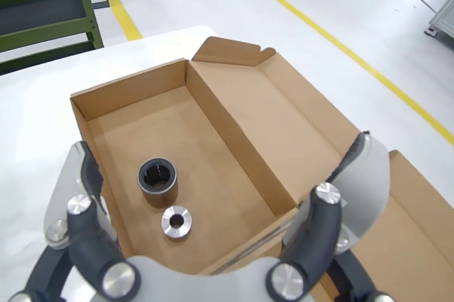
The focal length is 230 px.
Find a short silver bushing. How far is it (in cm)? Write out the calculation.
Location: (176, 222)
Opposite edges: (176, 205), (176, 239)
Size in the image = 239 - 205 = 34 px
Actual size: about 3.9 cm
Depth = focal length * actual size / size in the image = 230 * 3.9 / 34 = 26.4 cm
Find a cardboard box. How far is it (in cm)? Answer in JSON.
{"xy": [249, 136], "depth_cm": 33.7}
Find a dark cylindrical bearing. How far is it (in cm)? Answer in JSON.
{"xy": [157, 176], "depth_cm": 31.6}
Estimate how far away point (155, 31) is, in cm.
154.1
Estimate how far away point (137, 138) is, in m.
0.39
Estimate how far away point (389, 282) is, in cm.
24.8
